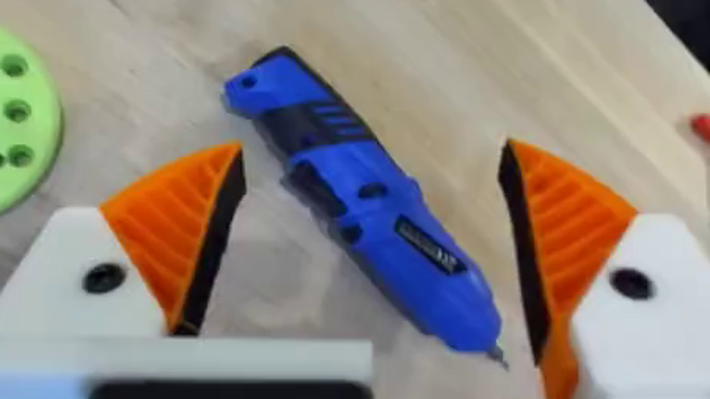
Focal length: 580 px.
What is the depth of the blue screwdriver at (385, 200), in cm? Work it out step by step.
True span ≈ 5.3 cm
Opposite edges: (337, 243), (412, 178)
Apparent span = √((412 - 337)² + (243 - 178)²) = 99 px
Distance from the camera = focal length · true span / apparent span = 580 · 5.3 / 99 = 31.1 cm
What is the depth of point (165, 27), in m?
0.297
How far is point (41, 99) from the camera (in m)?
0.246
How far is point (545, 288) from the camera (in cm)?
11.6
